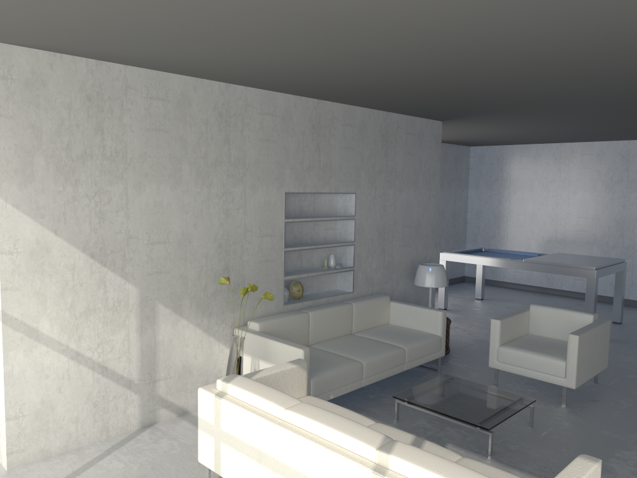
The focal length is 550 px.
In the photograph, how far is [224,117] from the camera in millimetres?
4215

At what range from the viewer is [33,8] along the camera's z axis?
2469 mm

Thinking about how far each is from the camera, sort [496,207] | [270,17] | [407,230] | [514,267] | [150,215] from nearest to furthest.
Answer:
1. [270,17]
2. [150,215]
3. [407,230]
4. [514,267]
5. [496,207]

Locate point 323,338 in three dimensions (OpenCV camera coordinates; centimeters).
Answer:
(5, 88, 487)

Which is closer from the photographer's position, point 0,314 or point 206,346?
point 0,314

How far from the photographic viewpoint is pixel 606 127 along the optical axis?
6.62 m

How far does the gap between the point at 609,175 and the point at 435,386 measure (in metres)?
5.85

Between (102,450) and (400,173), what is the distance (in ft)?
12.6

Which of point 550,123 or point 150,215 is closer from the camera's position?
point 150,215

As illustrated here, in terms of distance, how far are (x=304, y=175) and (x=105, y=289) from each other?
1983 millimetres

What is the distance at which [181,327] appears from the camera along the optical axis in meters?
4.09

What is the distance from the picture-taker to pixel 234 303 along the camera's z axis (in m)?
4.43

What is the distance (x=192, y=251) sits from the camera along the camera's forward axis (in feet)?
13.5

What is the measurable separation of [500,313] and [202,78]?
5505mm

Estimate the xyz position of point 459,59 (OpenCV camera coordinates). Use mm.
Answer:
(840, -1069, 3287)

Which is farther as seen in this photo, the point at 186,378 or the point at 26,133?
the point at 186,378

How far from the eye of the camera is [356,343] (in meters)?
4.79

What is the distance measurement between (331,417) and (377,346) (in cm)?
217

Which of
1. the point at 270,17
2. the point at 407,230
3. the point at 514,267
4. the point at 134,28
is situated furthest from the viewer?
the point at 514,267

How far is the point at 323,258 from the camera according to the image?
544 centimetres

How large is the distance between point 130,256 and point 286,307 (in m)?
1.55

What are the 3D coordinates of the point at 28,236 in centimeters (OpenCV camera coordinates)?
(-173, -1, 329)

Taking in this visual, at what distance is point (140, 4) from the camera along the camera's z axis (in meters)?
2.39
